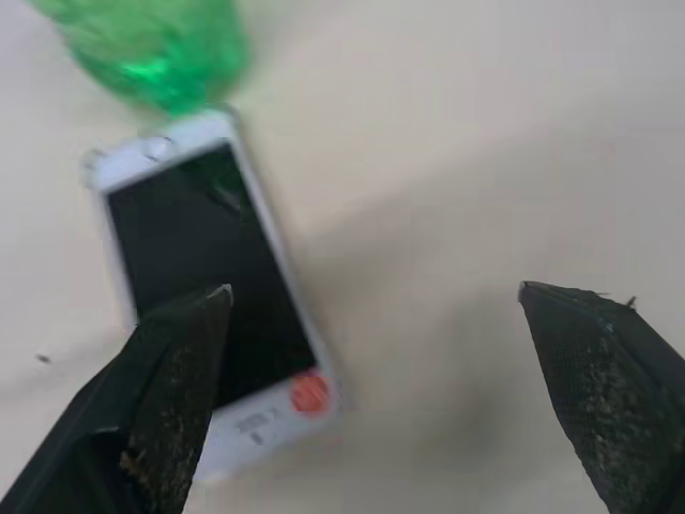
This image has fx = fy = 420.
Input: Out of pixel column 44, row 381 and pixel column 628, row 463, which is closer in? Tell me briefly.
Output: The nearer one is pixel column 628, row 463.
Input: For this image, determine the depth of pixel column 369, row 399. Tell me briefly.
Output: Roughly 0.123 m.
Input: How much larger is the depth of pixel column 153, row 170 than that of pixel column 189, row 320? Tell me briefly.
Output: Around 0.079 m, I think.
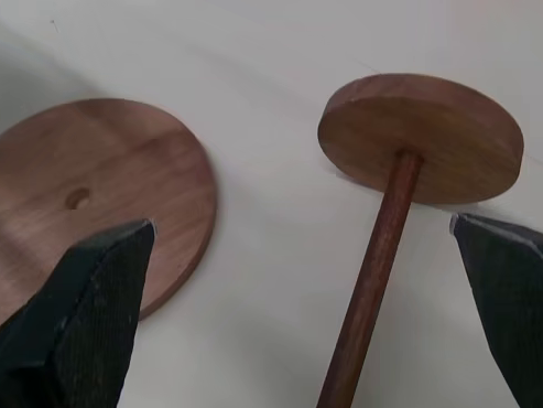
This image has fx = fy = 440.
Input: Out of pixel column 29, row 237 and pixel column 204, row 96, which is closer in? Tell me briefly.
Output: The nearer one is pixel column 29, row 237.
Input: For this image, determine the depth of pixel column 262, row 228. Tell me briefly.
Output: Roughly 0.235 m.
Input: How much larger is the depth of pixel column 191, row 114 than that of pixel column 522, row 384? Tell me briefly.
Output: Around 0.199 m, I think.
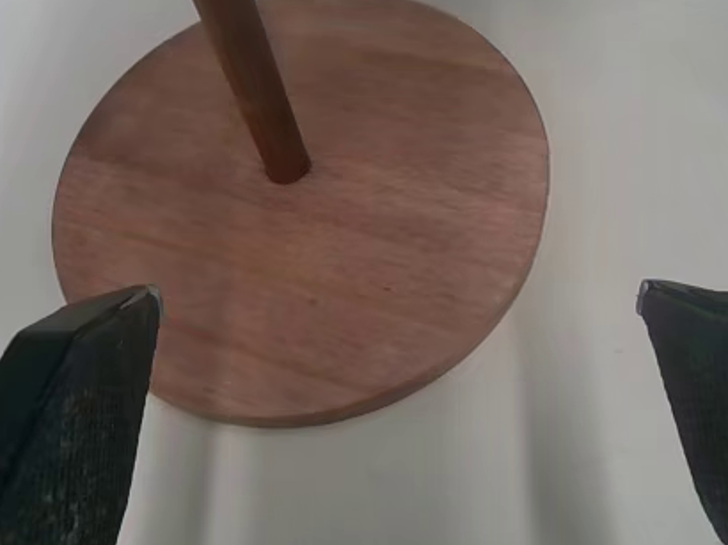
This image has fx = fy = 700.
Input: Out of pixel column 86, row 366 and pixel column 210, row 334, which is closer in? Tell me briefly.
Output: The nearer one is pixel column 86, row 366.
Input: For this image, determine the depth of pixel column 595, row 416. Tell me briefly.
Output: Roughly 0.164 m.
